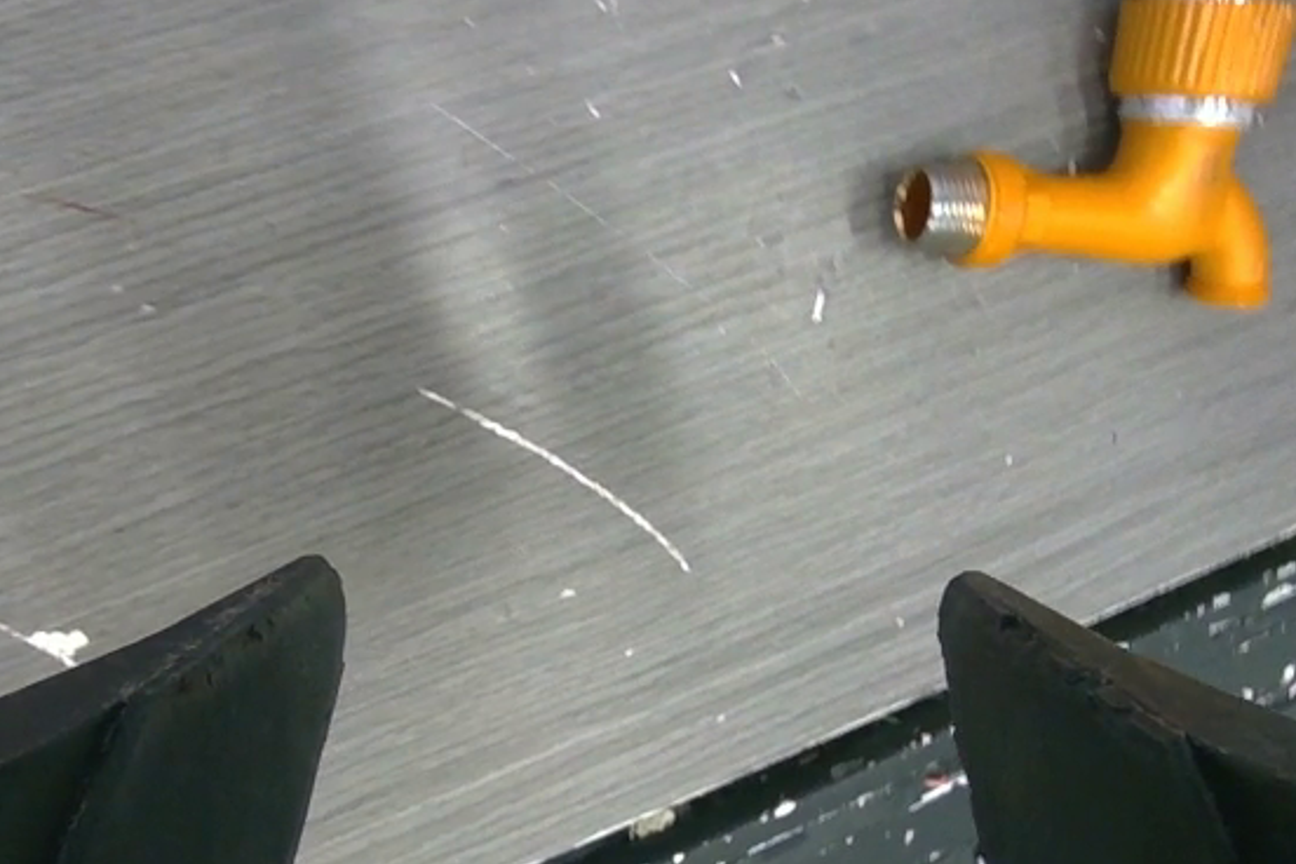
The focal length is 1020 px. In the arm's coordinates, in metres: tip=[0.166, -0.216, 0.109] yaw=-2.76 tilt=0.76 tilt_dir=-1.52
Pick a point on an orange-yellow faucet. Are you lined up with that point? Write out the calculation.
Orange-yellow faucet: at (1161, 212)
Spot straight below the gripper: (521, 482)
Offset right in the picture ≈ 0.153 m
Offset up in the picture ≈ 0.065 m
Picture right, in the arm's axes = (cos(yaw), sin(yaw)) = (cos(-2.76), sin(-2.76)) = (-0.928, -0.372)
Picture up, in the arm's axes = (-sin(yaw), cos(yaw)) = (0.372, -0.928)
Move = offset right * picture right + offset up * picture up = 0.153 * (-0.928, -0.372) + 0.065 * (0.372, -0.928) = (-0.118, -0.117) m
New position = tip + move = (0.166, -0.216) + (-0.118, -0.117) = (0.048, -0.333) m
Length of the move = sqrt((-0.118)^2 + (-0.117)^2) = 0.166 m
Lined up (within 0.02 m)? 0.166 >= 0.02, so no
